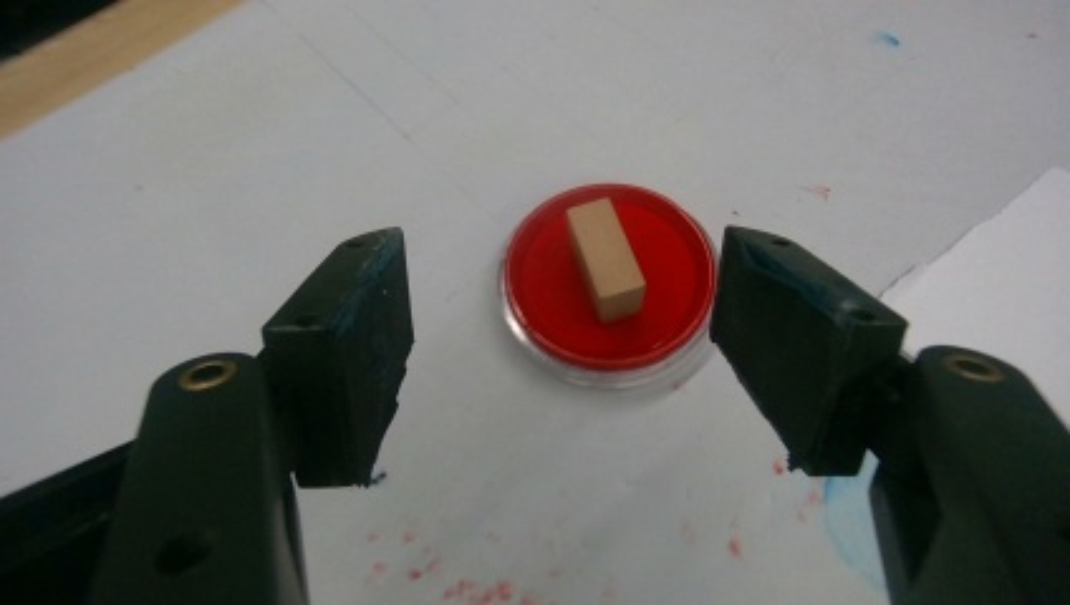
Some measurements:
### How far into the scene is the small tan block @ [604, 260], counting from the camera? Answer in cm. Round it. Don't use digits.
seventeen centimetres

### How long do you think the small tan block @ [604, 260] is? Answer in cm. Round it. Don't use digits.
four centimetres

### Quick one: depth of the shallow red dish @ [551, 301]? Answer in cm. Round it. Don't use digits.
twenty centimetres

